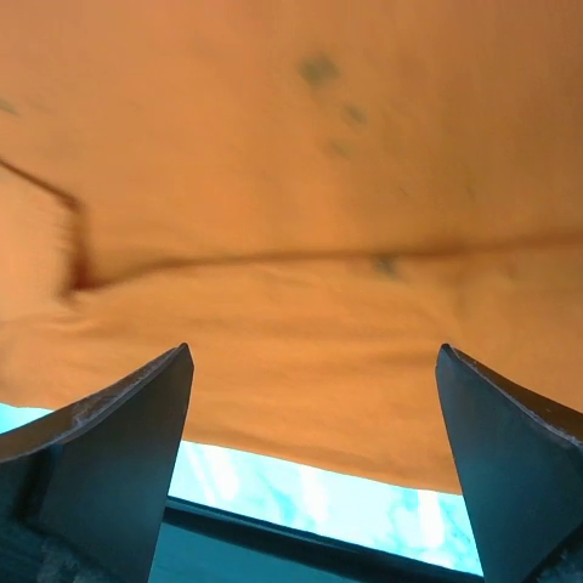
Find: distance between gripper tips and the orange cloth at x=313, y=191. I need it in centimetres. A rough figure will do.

8 cm

